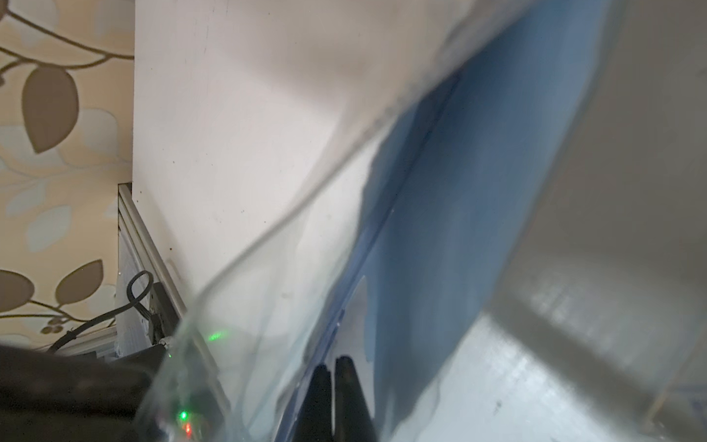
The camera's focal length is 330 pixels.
**Let me know the depth of the spot at <700, 345>.**
around 3.2 in

**What is the true 3D distance from the spot at <423, 362> to the spot at <638, 383>?**
around 2.4 in

**Give me the direct distance from the spot at <660, 423> to the spot at <99, 102>.**
around 23.4 in

**the depth at the spot at <99, 102>?**
around 17.1 in

**What distance separates the spot at <423, 362> from the camera?**
around 5.2 in

**Let me know the depth of the spot at <660, 423>.**
around 3.5 in

**Compared with the spot at <182, 66>, is the spot at <619, 332> farther from the camera? (Y/N)**
N

**Give the depth of the spot at <638, 383> relative to the camera.**
around 3.5 in

